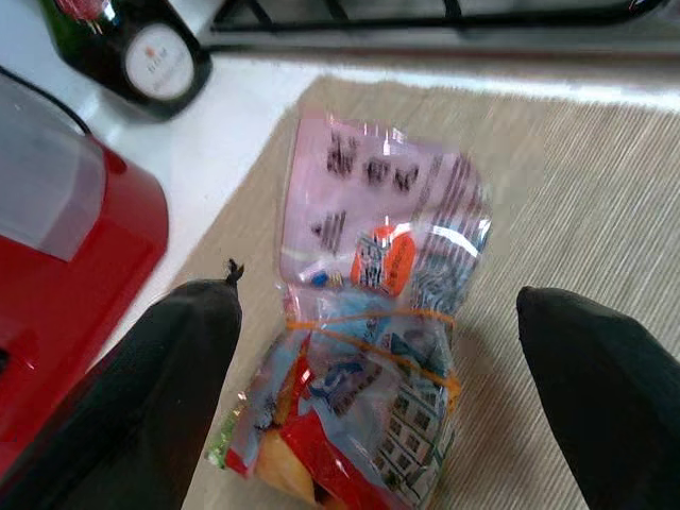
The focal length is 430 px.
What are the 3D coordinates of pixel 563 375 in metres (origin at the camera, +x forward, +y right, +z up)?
(0.081, 0.042, -0.023)

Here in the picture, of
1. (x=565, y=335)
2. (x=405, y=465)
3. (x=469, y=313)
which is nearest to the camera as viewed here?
(x=565, y=335)

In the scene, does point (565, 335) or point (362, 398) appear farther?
point (362, 398)

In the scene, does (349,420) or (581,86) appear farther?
(581,86)

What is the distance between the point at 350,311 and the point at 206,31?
0.353 m

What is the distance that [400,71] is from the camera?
250mm

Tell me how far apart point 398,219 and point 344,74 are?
6.20 inches

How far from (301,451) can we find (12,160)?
0.228 meters

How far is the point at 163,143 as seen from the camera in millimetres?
398

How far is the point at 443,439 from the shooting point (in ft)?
0.423

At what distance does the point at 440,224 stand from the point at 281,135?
0.171 meters

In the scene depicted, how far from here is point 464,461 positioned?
0.448ft

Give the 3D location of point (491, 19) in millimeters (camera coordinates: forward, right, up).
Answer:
(208, 72, 114)

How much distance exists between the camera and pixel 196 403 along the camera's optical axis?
0.073 metres

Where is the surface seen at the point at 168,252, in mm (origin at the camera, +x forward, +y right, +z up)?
(323, -131, 2)

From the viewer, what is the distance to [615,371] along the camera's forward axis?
65 millimetres

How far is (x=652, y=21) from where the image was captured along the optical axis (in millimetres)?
163

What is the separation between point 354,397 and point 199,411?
0.062m

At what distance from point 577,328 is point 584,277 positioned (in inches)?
3.16

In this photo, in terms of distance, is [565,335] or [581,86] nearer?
[565,335]

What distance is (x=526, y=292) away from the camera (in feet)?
0.325

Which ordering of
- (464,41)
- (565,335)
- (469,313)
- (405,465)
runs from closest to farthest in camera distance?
1. (565,335)
2. (405,465)
3. (469,313)
4. (464,41)

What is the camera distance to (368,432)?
0.403 feet
